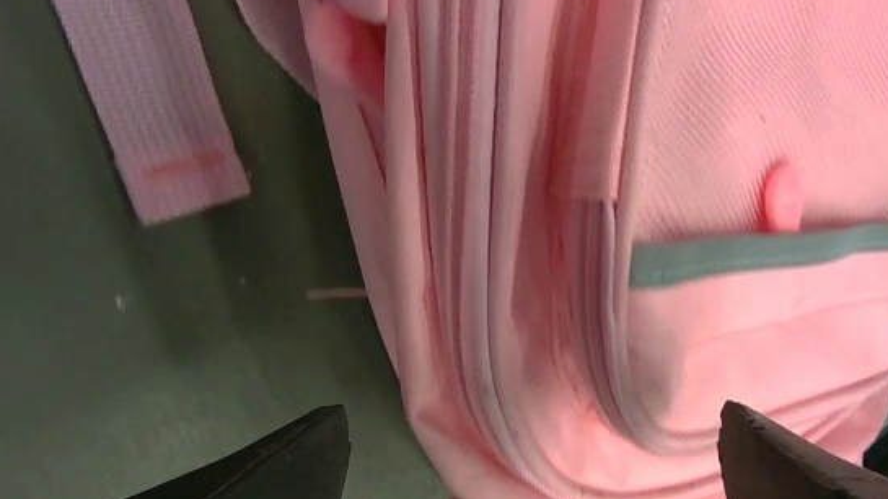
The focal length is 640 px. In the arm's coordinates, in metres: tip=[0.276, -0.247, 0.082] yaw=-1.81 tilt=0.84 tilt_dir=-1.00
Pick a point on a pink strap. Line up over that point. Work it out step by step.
Pink strap: at (142, 79)
Spot straight below the gripper: (530, 422)
Offset right in the image ≈ -0.061 m
Offset up in the image ≈ 0.078 m
Image right, in the arm's axes = (cos(yaw), sin(yaw)) = (cos(-1.81), sin(-1.81)) = (-0.237, -0.972)
Image up, in the arm's axes = (-sin(yaw), cos(yaw)) = (0.972, -0.237)
Move = offset right × image right + offset up × image up = -0.061 × (-0.237, -0.972) + 0.078 × (0.972, -0.237) = (0.090, 0.041) m
New position = tip + move = (0.276, -0.247) + (0.090, 0.041) = (0.366, -0.206) m
Length of the move = √(0.090² + 0.041²) = 0.099 m
Lined up to begin with (within 0.02 m)? 0.099 ≥ 0.02, so no
